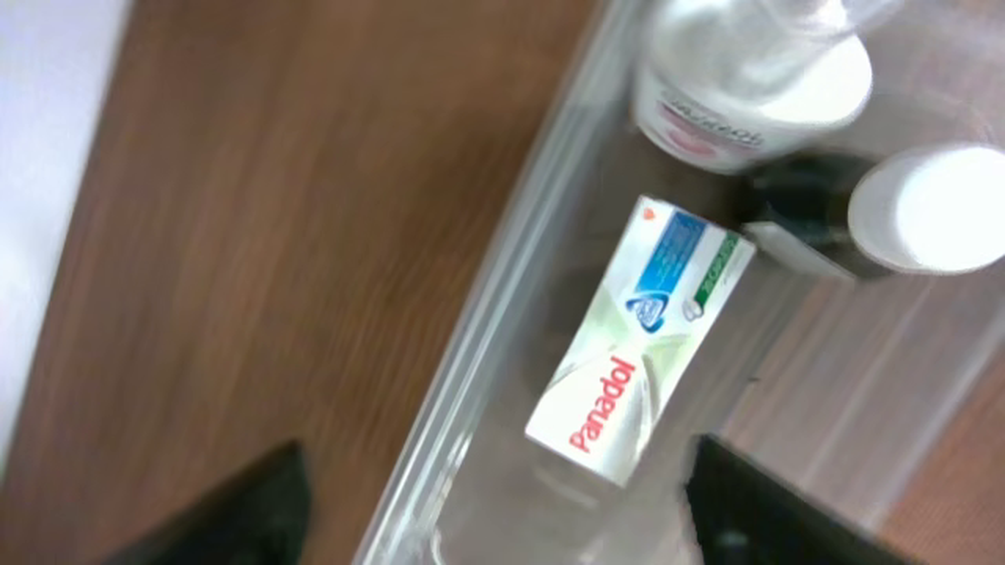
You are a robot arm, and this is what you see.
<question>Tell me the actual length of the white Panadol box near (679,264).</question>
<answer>About 119 millimetres.</answer>
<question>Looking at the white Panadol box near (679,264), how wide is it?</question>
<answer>About 47 millimetres.</answer>
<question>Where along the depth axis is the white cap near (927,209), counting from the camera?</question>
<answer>About 118 millimetres.</answer>
